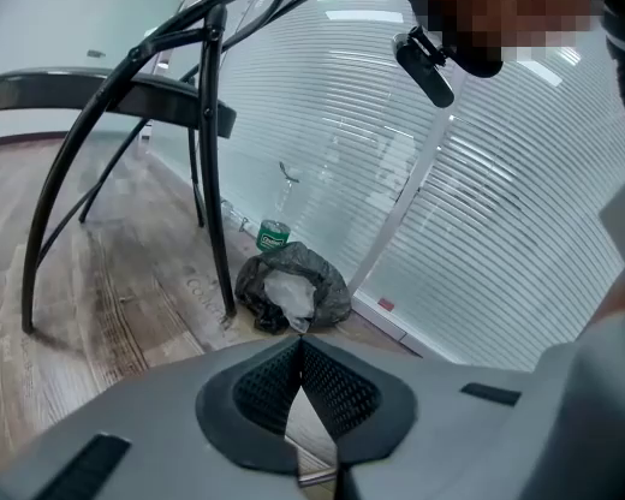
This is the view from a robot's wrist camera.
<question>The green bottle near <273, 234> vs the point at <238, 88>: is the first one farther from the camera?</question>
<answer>No</answer>
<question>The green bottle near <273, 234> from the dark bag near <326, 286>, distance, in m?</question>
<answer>Roughly 0.202m</answer>
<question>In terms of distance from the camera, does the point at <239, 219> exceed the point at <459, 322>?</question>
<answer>Yes</answer>
